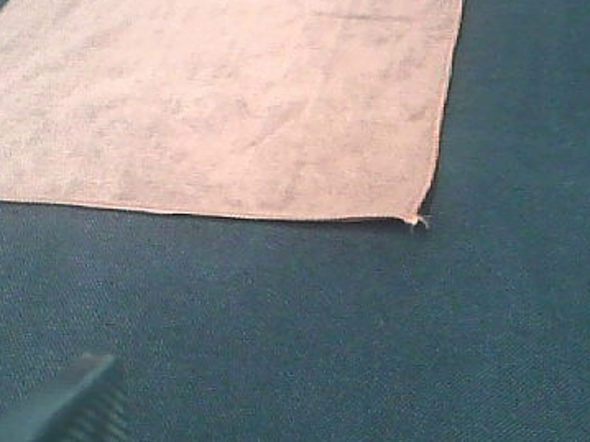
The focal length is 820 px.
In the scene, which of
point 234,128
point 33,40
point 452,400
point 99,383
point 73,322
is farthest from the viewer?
point 33,40

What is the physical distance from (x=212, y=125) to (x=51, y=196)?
10.0cm

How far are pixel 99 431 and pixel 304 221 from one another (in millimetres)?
339

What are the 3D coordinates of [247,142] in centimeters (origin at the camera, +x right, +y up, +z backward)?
(-2.8, 4.7, -49.1)

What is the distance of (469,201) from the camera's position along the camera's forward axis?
0.442m

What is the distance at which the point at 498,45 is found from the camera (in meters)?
0.517

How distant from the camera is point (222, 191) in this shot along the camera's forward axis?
0.469 meters

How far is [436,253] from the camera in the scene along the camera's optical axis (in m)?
0.423

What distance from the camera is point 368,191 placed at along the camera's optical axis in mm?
455

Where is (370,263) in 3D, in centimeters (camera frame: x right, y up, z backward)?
(3.9, -2.2, -42.5)

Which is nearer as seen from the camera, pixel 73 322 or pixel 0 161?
pixel 73 322

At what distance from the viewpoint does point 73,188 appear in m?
0.485

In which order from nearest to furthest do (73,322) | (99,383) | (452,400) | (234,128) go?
(99,383)
(452,400)
(73,322)
(234,128)

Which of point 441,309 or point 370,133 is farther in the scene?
point 370,133

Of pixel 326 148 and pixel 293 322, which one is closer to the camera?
pixel 293 322

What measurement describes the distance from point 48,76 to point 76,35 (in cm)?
4.2

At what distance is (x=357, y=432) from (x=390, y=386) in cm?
2.7

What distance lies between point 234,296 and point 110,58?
21.6 cm

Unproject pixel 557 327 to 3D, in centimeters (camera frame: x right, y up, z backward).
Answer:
(12.6, -5.1, -38.7)

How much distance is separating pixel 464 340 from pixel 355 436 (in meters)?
0.069

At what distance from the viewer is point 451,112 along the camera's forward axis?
1.592 feet

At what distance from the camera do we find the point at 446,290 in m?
0.409

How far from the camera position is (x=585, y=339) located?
0.381 metres
